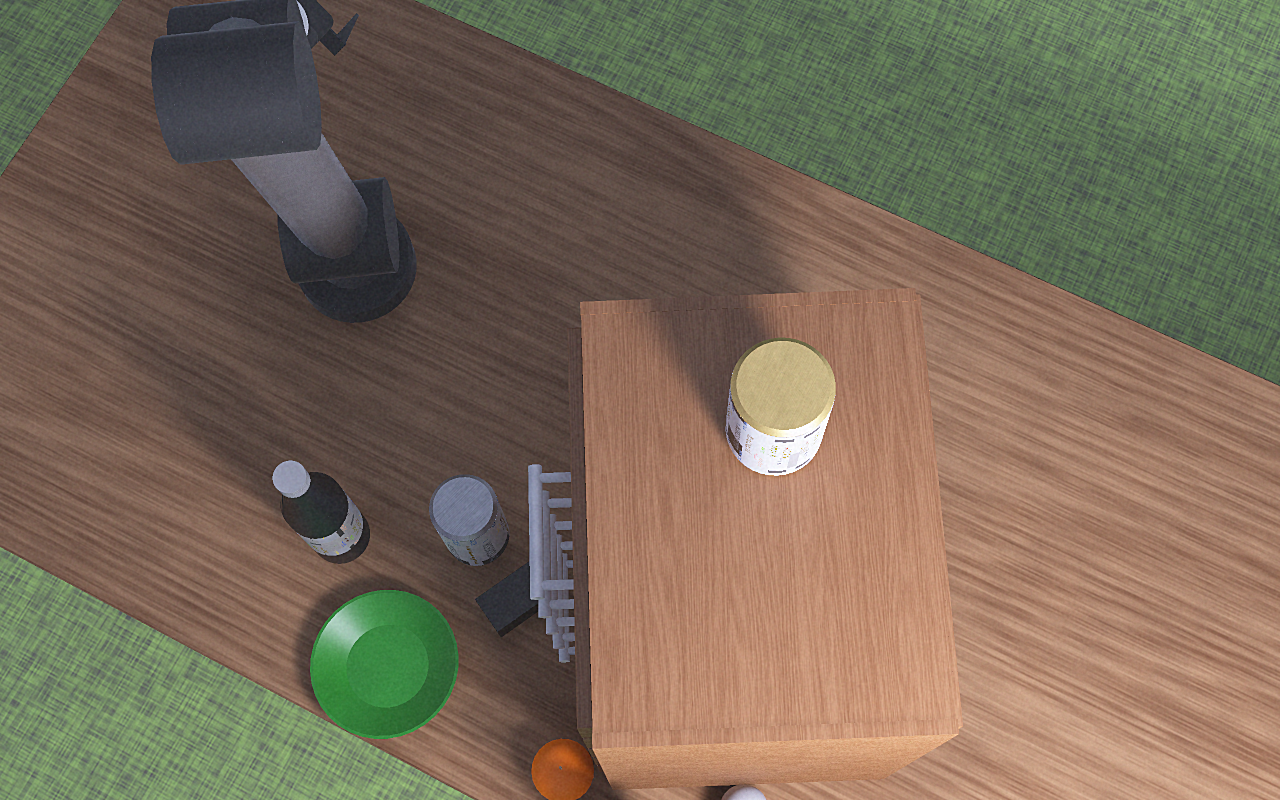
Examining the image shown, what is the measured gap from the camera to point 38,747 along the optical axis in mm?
2211

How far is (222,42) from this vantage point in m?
1.170

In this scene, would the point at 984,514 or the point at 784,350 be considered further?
the point at 984,514

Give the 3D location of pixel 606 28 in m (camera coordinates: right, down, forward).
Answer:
(-0.055, -0.606, 2.551)

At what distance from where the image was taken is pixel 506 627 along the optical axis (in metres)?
1.554

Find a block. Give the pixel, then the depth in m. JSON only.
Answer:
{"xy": [509, 601], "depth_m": 1.555}

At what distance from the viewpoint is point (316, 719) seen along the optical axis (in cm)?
221.6

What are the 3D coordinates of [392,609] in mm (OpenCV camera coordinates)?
(-249, 211, 1577)

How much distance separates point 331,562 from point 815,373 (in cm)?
69.4

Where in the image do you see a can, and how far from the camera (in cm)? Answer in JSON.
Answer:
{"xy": [779, 405], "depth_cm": 109.2}

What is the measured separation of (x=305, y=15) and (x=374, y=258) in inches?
9.61

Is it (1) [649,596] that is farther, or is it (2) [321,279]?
(2) [321,279]

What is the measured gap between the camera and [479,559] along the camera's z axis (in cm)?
157.0

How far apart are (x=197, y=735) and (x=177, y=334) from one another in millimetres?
769

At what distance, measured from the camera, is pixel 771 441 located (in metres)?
1.103

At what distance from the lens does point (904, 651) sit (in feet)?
3.765

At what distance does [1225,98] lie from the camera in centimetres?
249.1

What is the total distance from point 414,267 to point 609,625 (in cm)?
65.2

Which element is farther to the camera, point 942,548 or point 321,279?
point 321,279
